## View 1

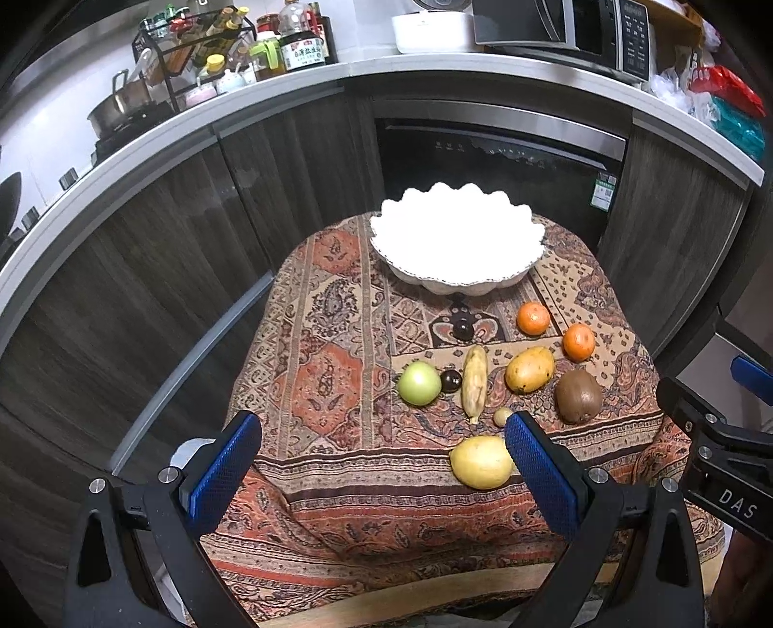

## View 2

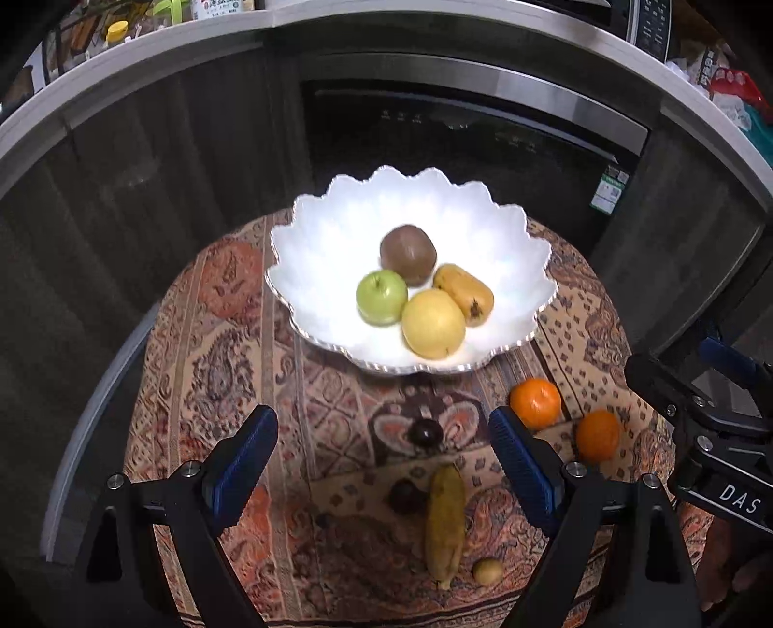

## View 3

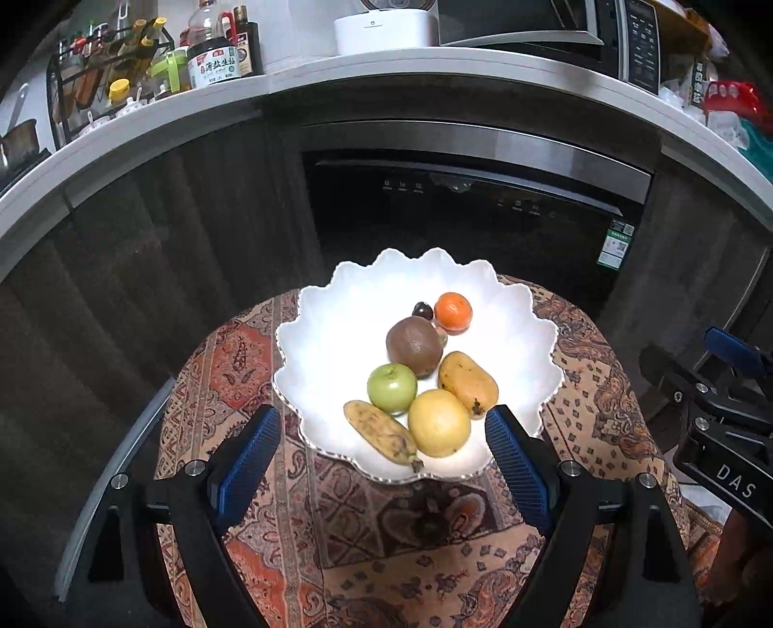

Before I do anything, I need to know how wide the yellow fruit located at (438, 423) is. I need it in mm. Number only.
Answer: 52
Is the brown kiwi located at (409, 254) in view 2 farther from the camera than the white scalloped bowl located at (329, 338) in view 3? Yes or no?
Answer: no
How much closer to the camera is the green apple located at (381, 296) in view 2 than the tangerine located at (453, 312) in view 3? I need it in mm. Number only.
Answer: 73
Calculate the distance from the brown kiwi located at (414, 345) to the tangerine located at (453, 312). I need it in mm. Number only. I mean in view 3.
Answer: 74
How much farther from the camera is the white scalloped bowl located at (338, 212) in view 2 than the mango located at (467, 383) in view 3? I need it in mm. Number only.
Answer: 69
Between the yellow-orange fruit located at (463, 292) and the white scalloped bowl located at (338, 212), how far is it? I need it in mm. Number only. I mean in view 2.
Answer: 180
